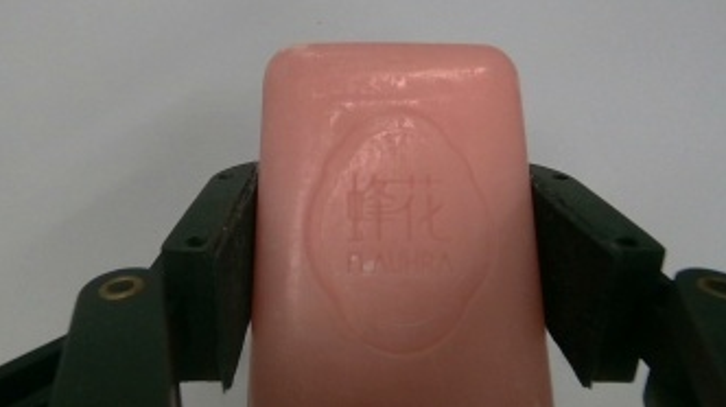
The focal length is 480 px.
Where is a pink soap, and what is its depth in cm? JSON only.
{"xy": [399, 344], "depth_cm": 7.6}
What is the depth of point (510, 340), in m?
0.077
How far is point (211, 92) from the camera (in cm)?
17.9
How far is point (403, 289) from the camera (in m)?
0.078
